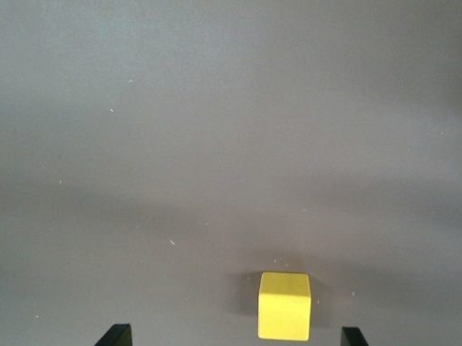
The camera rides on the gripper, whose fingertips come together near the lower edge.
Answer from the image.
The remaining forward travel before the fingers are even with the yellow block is 17.3cm.
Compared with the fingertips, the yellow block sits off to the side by 3.3cm to the right.
